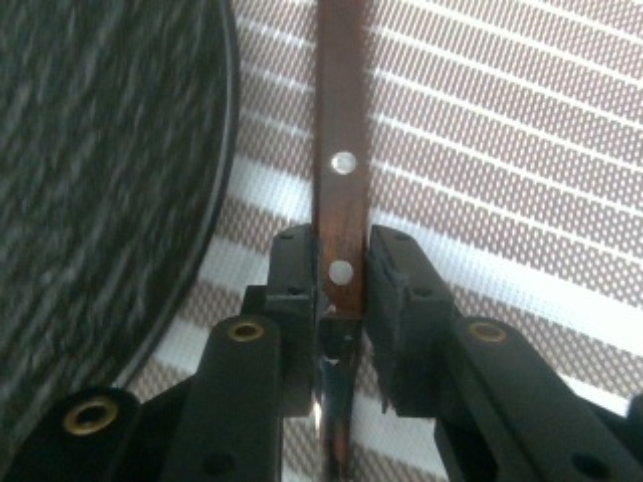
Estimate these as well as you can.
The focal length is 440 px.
Question: need distance the utensil near (340, 171) to the spot at (294, 372)
Options: 1.6 in | 1.0 in
Answer: 1.6 in

Question: Which is closer to the camera if you compare the spot at (551, 278) and the spot at (147, 334)?
Options: the spot at (551, 278) | the spot at (147, 334)
Answer: the spot at (147, 334)

Question: Depth of the utensil near (340, 171) from the viewer?
Options: 7.5 in | 1.6 in | 3.5 in | 0.7 in
Answer: 3.5 in

Question: what is distance of the spot at (270, 352) to the camera
Options: 6.4 in | 2.5 in | 4.0 in | 10.2 in
Answer: 2.5 in

Question: How much is the distance from the spot at (447, 424) to the spot at (147, 334)?
Options: 2.3 in | 3.5 in | 5.6 in | 8.8 in
Answer: 2.3 in

Question: Work out how far the spot at (519, 223) is from the camera's viewpoint.
Options: 8.0 in | 4.6 in | 13.9 in
Answer: 4.6 in

Question: Give the 3D distance separating the spot at (519, 223) and the spot at (270, 352).
Options: 0.5 in | 0.9 in | 3.3 in | 1.7 in
Answer: 3.3 in

Question: how far away is the spot at (167, 149) from the camera in this shot
Options: 6.0 in | 2.3 in | 3.8 in | 1.4 in
Answer: 3.8 in

